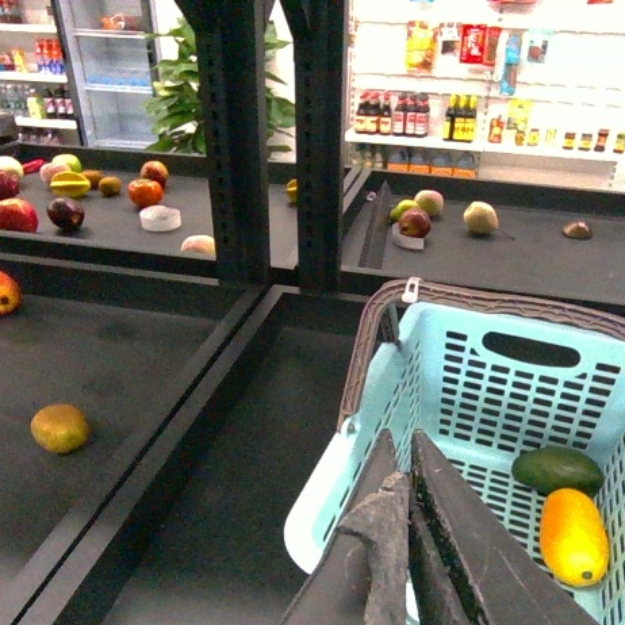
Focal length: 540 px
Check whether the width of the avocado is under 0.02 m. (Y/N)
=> N.
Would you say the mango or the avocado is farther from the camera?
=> The avocado.
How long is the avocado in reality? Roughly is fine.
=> Around 0.10 m.
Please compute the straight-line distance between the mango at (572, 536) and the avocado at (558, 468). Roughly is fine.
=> Around 0.10 m.
